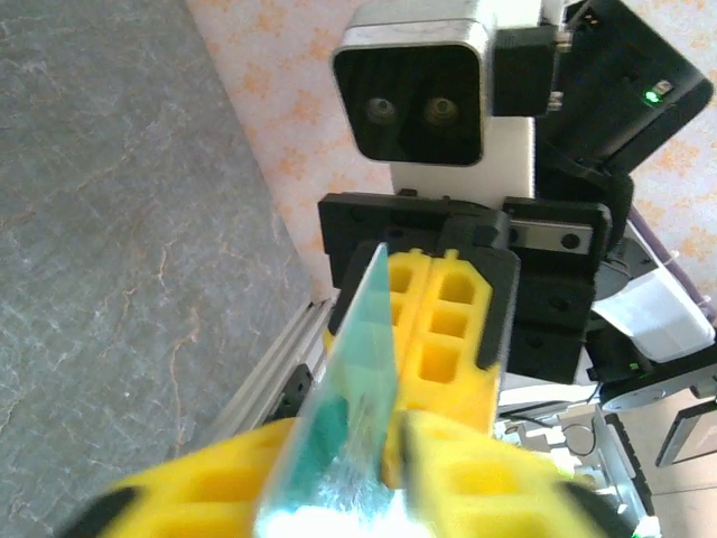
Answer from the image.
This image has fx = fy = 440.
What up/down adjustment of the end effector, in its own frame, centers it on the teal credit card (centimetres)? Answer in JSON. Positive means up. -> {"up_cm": 1.0}
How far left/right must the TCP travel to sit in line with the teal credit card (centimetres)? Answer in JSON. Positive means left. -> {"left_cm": 0.2}
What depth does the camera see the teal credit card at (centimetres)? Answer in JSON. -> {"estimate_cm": 8.8}
